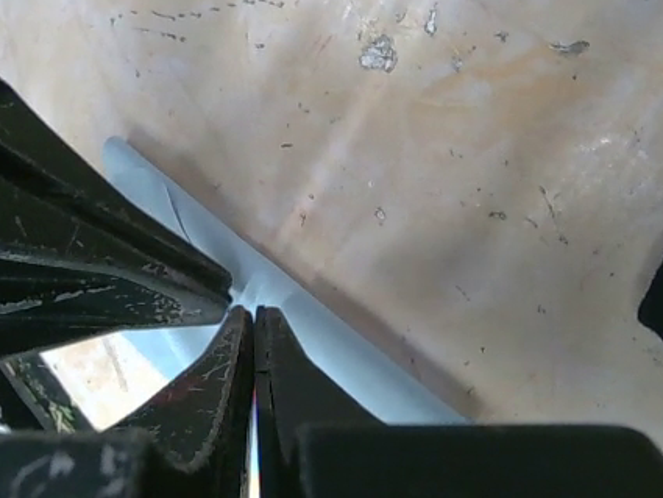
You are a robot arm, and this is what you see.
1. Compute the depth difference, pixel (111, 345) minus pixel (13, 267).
About 84mm.
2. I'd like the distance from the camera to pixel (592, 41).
About 128mm.
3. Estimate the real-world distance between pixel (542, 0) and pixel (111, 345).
About 168mm.
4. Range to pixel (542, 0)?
About 131mm.
